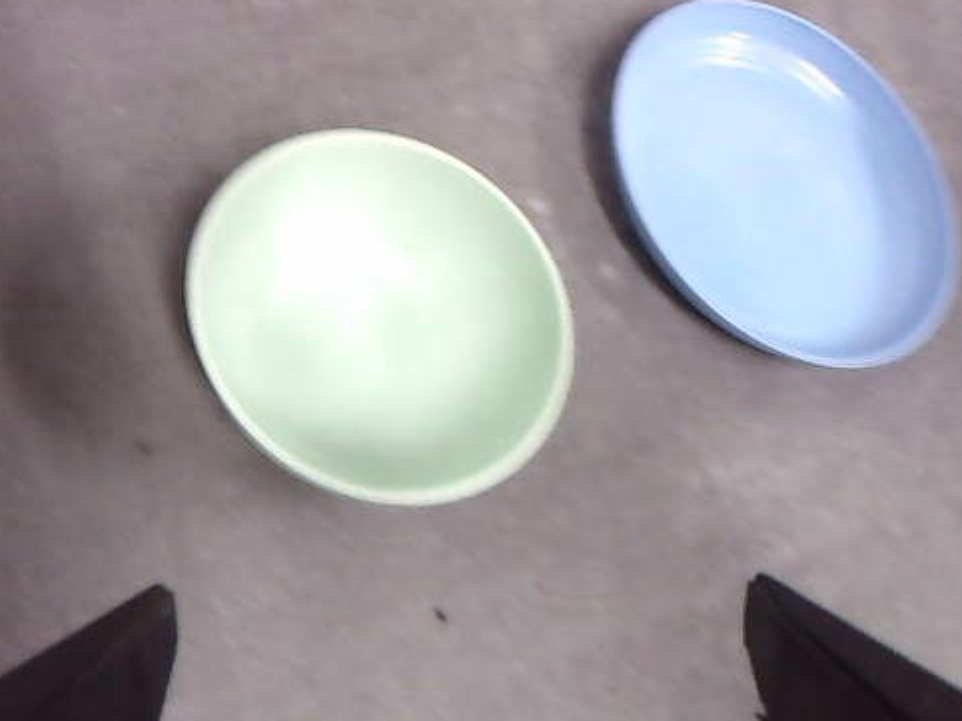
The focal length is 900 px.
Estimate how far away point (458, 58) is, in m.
0.429
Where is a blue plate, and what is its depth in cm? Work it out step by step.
Position in the image: (787, 180)
Opposite edges: (633, 38), (929, 334)
Apparent span = sqrt((929 - 633)**2 + (334 - 38)**2) = 419 px
True span ~ 20.7 cm
Distance = focal length * true span / apparent span = 900 * 20.7 / 419 = 44.5 cm
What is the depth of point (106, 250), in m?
0.341
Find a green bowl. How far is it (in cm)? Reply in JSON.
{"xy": [380, 318], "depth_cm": 36.4}
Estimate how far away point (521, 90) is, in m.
0.437
